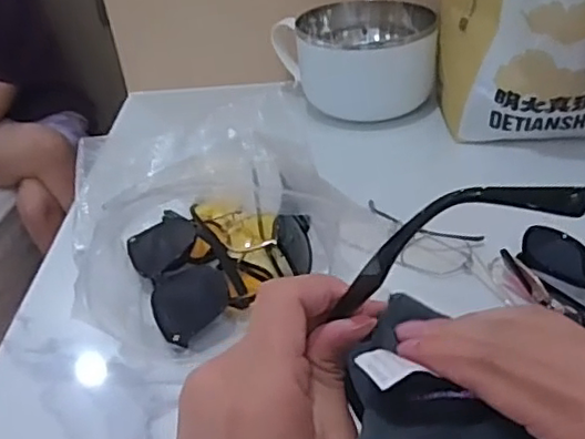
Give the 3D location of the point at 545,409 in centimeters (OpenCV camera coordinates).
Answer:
(8.7, 6.5, 21.3)

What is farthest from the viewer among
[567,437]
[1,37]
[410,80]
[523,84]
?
[1,37]

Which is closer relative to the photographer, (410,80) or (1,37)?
(410,80)

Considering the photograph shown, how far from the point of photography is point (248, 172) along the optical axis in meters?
0.59

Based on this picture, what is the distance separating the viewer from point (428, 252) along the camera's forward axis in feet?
1.69

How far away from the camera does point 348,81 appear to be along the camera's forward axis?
71.0 centimetres

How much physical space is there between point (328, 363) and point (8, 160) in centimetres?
152.7

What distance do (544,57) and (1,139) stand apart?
4.570 ft

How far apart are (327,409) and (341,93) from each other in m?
0.51

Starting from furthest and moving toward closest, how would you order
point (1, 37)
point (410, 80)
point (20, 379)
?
point (1, 37) > point (410, 80) > point (20, 379)

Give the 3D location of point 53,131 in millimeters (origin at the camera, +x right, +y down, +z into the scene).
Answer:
(-556, -203, 1615)

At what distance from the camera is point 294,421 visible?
0.785ft

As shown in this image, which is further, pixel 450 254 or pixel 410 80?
pixel 410 80

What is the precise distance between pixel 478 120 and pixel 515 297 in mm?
244

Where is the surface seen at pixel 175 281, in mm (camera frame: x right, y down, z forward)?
(-89, 48, 512)

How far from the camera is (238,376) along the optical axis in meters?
0.24

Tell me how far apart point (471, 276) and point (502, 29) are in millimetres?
265

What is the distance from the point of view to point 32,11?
5.759ft

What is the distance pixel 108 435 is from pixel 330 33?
0.50 metres

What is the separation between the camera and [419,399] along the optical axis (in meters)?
0.24

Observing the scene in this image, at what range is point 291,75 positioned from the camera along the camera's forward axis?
2.590ft

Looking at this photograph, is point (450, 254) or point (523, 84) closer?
point (450, 254)

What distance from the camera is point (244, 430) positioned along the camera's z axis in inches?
9.22
